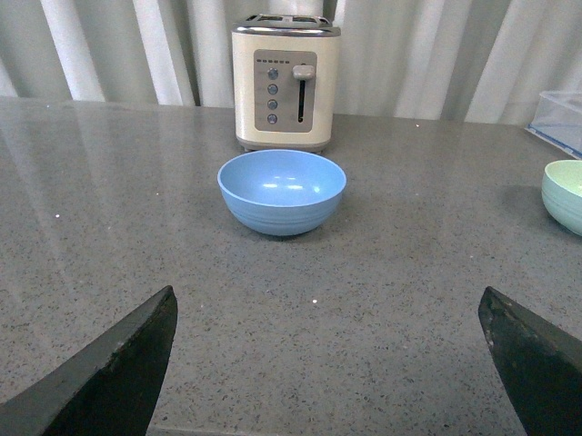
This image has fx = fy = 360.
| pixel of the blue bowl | column 283, row 191 |
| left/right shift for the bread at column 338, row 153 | No bread visible. |
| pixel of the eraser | Eraser not visible. |
